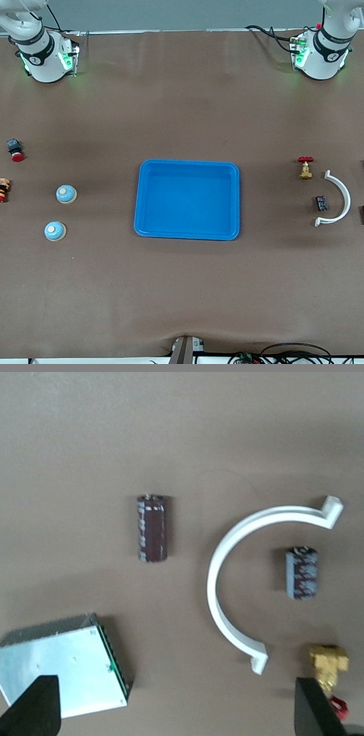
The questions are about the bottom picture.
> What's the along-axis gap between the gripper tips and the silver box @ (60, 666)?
24.3 cm in the pointing direction.
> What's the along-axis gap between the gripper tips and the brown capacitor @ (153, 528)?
22.1 cm in the pointing direction.
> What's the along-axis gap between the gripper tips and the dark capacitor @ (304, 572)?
22.3 cm in the pointing direction.
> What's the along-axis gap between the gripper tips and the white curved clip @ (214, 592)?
23.6 cm in the pointing direction.
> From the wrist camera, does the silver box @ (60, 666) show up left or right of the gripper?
Left, no doubt.
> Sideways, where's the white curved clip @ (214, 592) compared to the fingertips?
About 2.1 cm to the right, I think.
